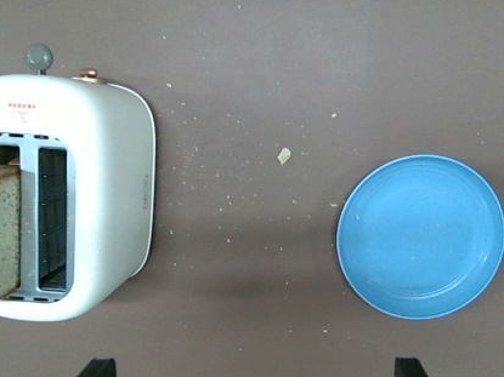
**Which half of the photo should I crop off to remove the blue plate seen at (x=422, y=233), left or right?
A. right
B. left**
A. right

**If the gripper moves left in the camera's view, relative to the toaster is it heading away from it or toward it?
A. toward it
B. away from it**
A. toward it

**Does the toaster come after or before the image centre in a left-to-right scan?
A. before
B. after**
A. before

